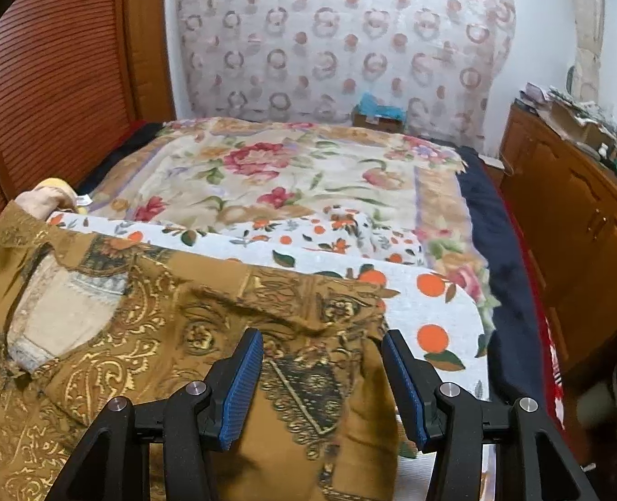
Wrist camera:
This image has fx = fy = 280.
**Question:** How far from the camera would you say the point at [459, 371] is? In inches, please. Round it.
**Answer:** 5 in

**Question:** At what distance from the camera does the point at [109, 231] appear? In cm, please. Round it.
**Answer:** 24 cm

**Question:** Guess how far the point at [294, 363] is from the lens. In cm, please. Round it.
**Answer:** 12 cm

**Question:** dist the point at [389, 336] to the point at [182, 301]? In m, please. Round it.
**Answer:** 0.12 m

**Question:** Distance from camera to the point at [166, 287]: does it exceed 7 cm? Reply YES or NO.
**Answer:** YES

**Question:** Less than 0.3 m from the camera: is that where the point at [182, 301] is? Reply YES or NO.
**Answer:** YES

